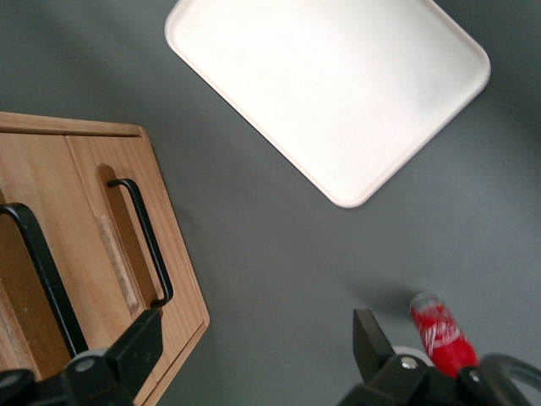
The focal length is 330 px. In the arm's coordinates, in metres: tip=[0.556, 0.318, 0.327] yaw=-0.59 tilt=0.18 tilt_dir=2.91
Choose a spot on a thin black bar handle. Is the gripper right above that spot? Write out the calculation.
Thin black bar handle: pixel (128, 183)
Going straight down, the gripper lands at: (308, 194)
Gap right in the image ≈ -0.205 m
Gap up in the image ≈ 0.035 m
Image right, in the arm's axes = (cos(yaw), sin(yaw)) = (cos(-0.59), sin(-0.59)) = (0.831, -0.556)
Image up, in the arm's axes = (-sin(yaw), cos(yaw)) = (0.556, 0.831)
Move = gap right × image right + gap up × image up = -0.205 × (0.831, -0.556) + 0.035 × (0.556, 0.831) = (-0.151, 0.143) m
Target = tip + move = (0.556, 0.318) + (-0.151, 0.143) = (0.405, 0.461) m
Length of the move = √((-0.151)² + 0.143²) = 0.208 m
Lined up (within 0.02 m)? 0.208 ≥ 0.02, so no
